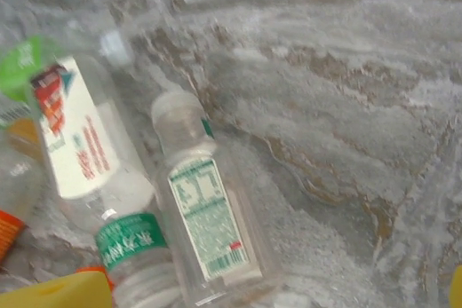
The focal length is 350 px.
> Which direction in the image, down or up, should the white-labelled bottle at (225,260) be moved toward the white cap at (173,99)?
[A] up
[B] down
A
> Is the white cap at (173,99) located left or right of the gripper in the camera view?
[A] right
[B] left
B
> Hey, can you tell whether the white-labelled bottle is left or right of the gripper in this picture?
[A] left
[B] right
A
